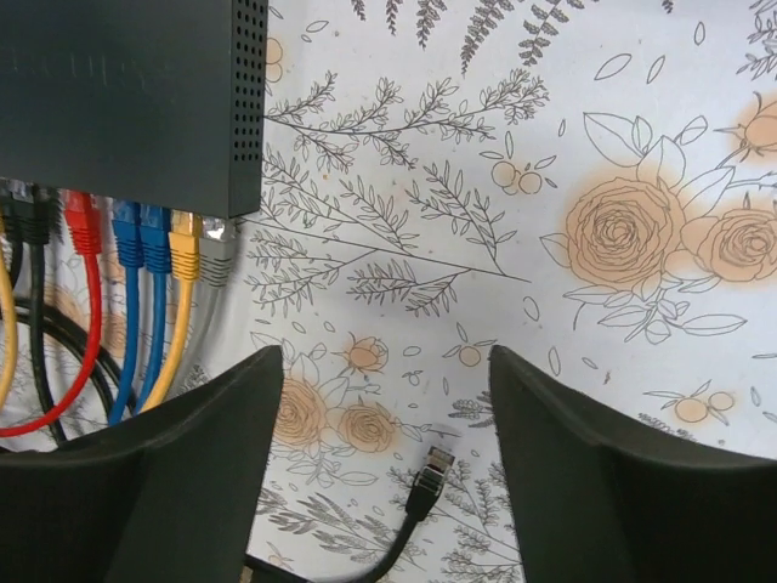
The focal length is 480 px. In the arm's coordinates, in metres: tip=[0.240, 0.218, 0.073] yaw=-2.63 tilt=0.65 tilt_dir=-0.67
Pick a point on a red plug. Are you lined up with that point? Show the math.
Red plug: at (81, 213)
Where the gripper would land if lowered vertically: (425, 304)
Error right in the picture ≈ -0.159 m
Error up in the picture ≈ 0.036 m
Picture right, in the arm's axes = (cos(yaw), sin(yaw)) = (cos(-2.63), sin(-2.63)) = (-0.872, -0.490)
Picture up, in the arm's axes = (-sin(yaw), cos(yaw)) = (0.490, -0.872)
Move = error right × picture right + error up × picture up = -0.159 × (-0.872, -0.490) + 0.036 × (0.490, -0.872) = (0.156, 0.047) m
New position = tip + move = (0.240, 0.218) + (0.156, 0.047) = (0.396, 0.265) m
Length of the move = √(0.156² + 0.047²) = 0.163 m
Lined up (within 0.02 m)? 0.163 ≥ 0.02, so no
